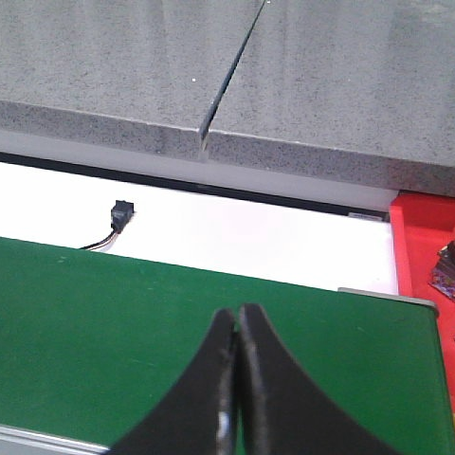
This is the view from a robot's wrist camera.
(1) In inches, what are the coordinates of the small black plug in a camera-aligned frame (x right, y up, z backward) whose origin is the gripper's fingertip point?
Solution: (-5.0, 1.4, -15.6)
